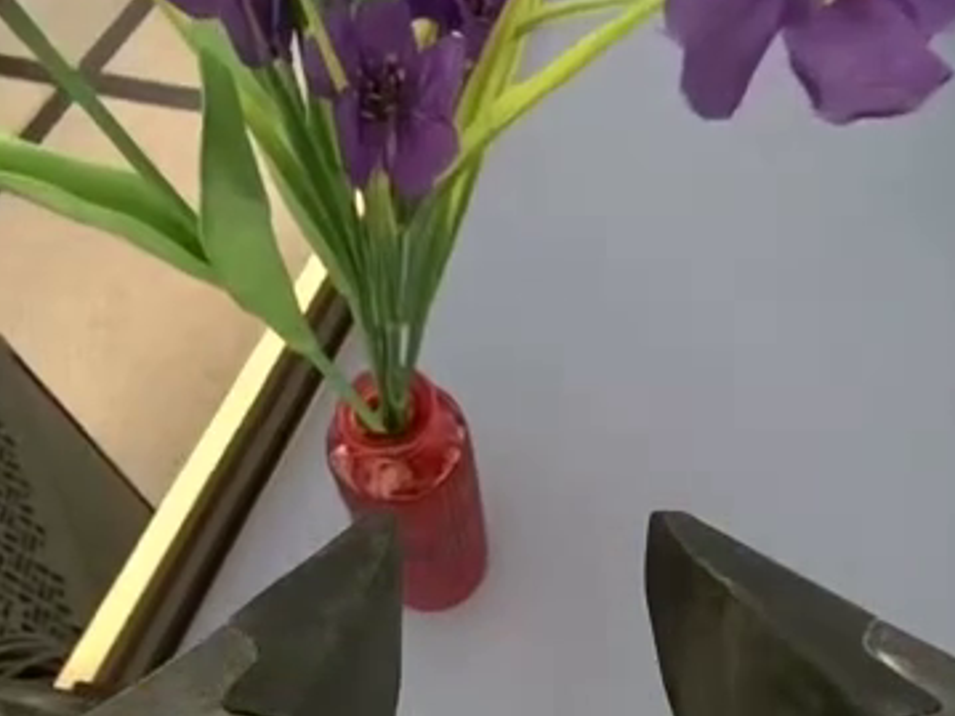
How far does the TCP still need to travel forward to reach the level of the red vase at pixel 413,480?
17.7 cm
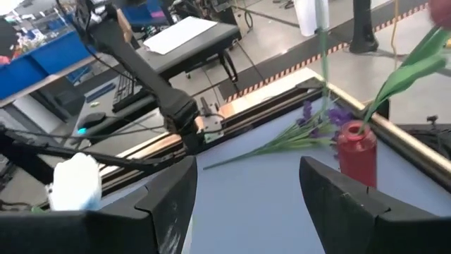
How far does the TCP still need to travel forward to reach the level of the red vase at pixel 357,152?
18.2 cm
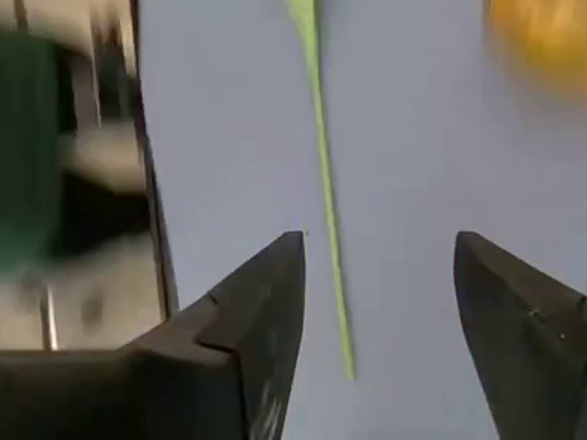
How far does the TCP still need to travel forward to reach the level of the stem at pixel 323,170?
18.9 cm
